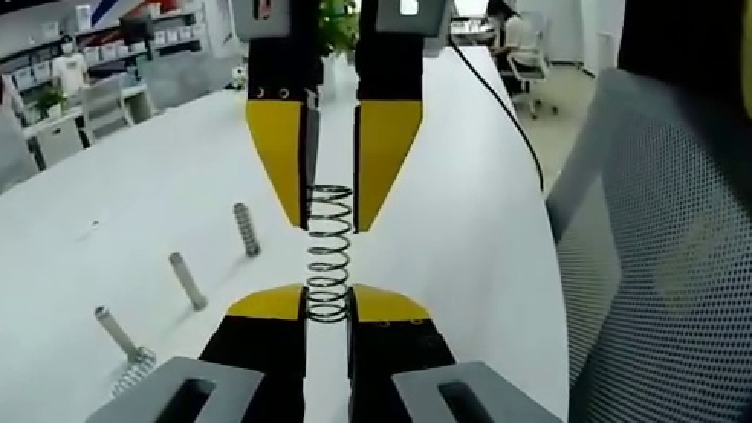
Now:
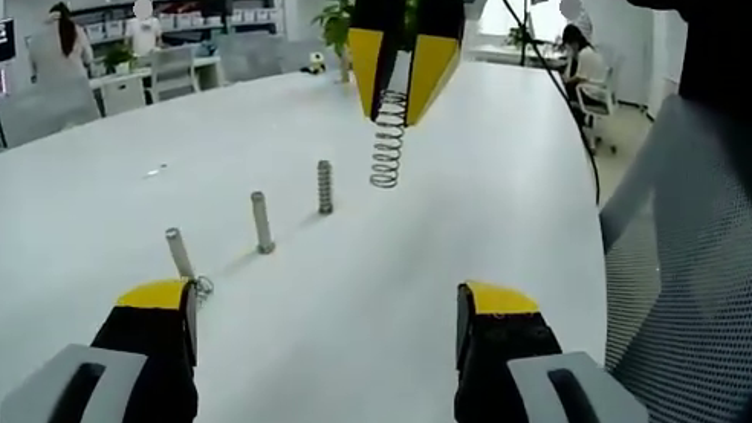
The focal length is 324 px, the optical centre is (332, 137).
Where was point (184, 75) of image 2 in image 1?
[114, 109]
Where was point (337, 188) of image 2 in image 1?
[258, 227]
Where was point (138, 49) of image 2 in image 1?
[67, 89]
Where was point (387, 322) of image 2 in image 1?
[329, 369]
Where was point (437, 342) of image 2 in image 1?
hidden
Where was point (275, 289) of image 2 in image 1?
hidden
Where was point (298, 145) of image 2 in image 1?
[224, 178]
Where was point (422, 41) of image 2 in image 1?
moved
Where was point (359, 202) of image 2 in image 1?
[288, 235]
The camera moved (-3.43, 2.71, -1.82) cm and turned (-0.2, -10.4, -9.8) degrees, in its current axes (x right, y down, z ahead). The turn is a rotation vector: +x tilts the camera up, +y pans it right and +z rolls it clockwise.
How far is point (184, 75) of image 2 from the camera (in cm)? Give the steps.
In image 1: (114, 109)
Lens distortion: too large to triangulate
Estimated depth ≈ 285.9 cm
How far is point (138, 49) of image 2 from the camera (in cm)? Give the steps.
In image 1: (67, 89)
Lens distortion: too large to triangulate
Estimated depth ≈ 360.3 cm
